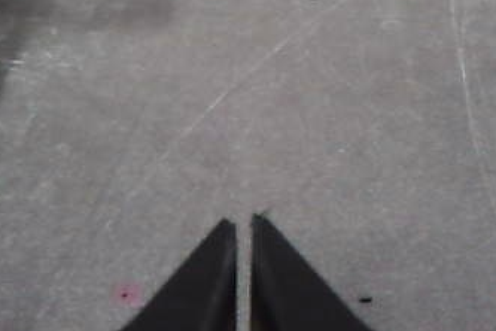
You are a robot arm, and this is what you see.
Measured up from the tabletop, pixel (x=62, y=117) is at 0.0 cm.
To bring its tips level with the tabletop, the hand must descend 11.4 cm.
